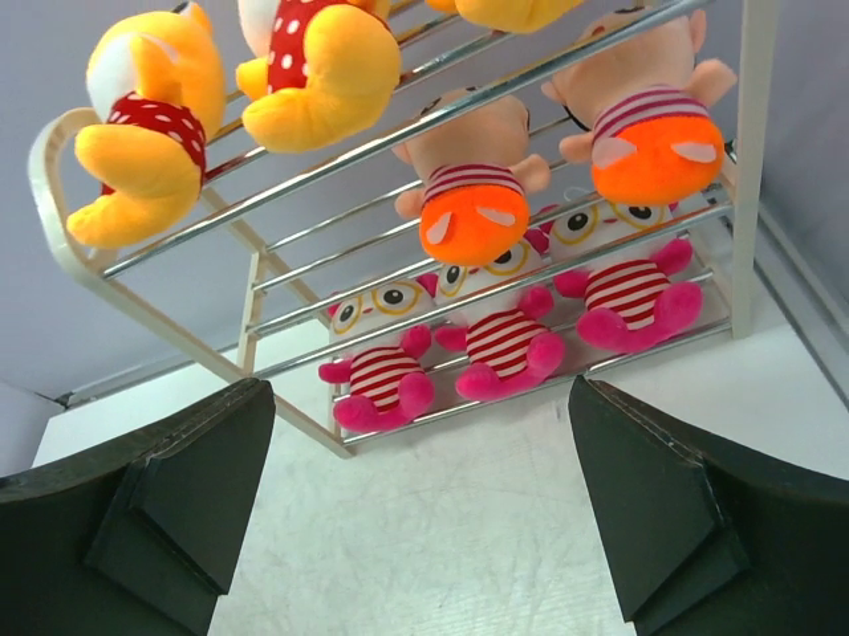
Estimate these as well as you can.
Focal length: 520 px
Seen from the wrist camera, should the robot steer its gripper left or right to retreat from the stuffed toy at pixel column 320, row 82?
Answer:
Right
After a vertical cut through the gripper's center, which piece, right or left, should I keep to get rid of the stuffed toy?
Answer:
Right
